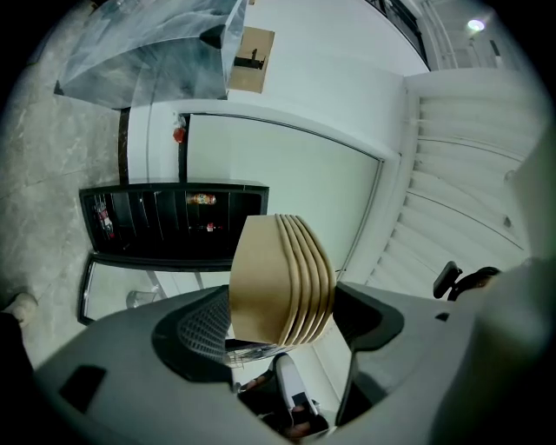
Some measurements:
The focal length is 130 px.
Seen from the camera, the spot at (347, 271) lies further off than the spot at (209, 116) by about 126.0 cm.
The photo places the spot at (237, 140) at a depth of 95.0 cm.
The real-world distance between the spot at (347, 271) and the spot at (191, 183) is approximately 245.2 cm.
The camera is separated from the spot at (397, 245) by 153.2 cm.
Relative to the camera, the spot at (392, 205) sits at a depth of 147.1 cm.
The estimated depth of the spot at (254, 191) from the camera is 56.6 cm.
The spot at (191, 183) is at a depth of 47.5 cm.
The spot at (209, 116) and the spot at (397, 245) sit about 266.8 cm from each other.
